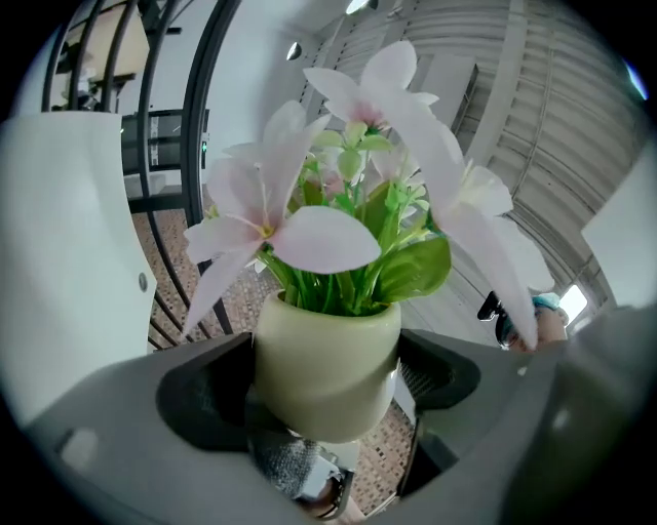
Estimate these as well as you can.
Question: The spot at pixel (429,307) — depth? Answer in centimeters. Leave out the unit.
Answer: 171.2

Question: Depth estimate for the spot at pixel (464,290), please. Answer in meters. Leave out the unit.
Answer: 1.366

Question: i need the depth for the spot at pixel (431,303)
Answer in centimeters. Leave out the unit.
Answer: 169.2

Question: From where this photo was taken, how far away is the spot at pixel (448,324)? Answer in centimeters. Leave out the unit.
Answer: 151.6

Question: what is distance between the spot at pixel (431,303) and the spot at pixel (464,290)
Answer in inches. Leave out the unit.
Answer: 17.1

